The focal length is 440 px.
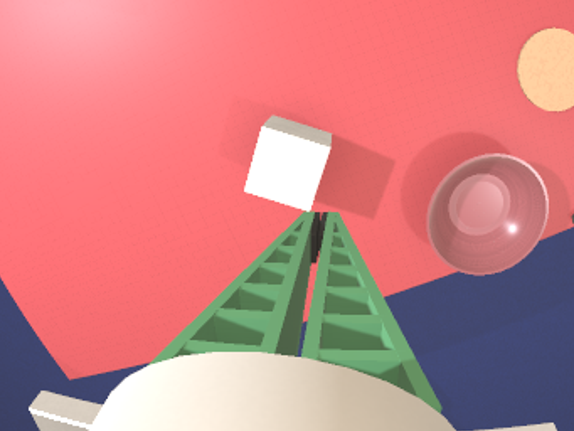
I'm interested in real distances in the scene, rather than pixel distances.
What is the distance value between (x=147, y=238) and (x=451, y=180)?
341mm

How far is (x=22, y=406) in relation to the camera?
2.03 m

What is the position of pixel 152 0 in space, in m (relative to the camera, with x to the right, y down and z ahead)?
(-0.141, -0.213, 0.399)

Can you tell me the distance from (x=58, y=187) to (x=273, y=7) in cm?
32.5

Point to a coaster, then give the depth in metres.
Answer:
(554, 69), 0.372 metres

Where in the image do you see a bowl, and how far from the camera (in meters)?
(487, 214), 0.438 meters

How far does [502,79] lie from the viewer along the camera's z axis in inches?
15.27

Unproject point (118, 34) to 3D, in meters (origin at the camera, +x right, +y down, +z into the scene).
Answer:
(-0.180, -0.184, 0.415)

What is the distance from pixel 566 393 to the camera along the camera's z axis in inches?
63.15

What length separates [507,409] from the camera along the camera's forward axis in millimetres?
1660

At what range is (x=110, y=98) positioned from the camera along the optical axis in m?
0.44

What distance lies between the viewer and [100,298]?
542mm

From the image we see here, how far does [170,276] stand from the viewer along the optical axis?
515 millimetres

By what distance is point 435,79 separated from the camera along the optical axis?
398 millimetres

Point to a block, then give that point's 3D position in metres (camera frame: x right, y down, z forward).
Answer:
(288, 162), at (0.001, -0.046, 0.382)
